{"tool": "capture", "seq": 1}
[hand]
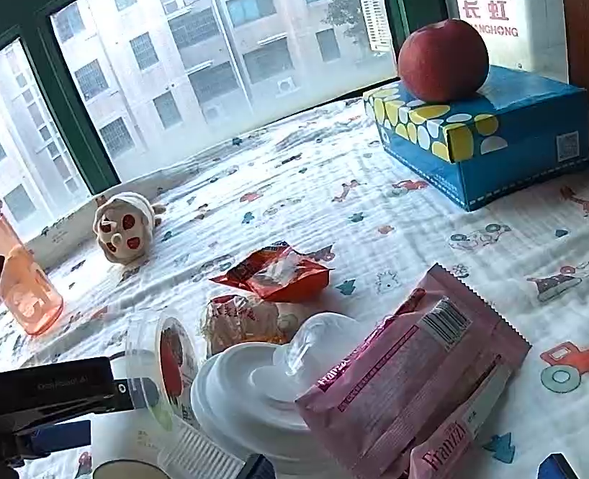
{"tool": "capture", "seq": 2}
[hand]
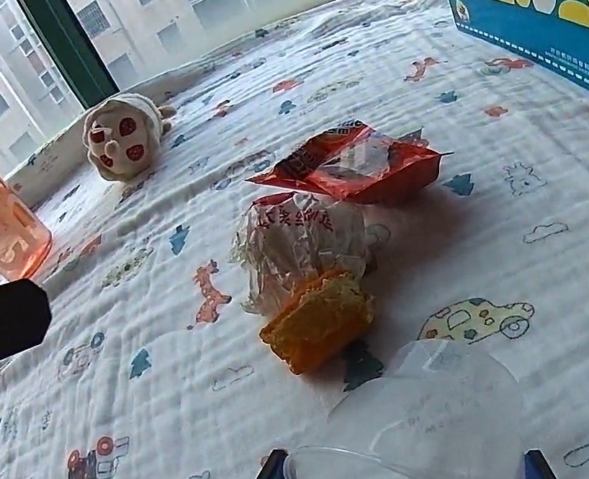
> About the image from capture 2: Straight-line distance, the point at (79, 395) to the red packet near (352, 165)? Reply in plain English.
They're about 21.0 centimetres apart.
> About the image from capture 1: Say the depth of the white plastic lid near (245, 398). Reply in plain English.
Estimated at 20.9 centimetres.
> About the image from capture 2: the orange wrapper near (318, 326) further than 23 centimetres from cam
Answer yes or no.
No
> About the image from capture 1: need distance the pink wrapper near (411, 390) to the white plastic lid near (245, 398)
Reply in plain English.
roughly 8.2 centimetres
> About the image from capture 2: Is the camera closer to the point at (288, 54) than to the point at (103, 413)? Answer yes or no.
No
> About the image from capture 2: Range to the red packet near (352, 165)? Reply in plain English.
The camera is 22.2 centimetres from the red packet near (352, 165).
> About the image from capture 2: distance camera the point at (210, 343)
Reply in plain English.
It's about 21.9 centimetres away.
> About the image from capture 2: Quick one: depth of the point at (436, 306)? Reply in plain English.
Around 17.4 centimetres.
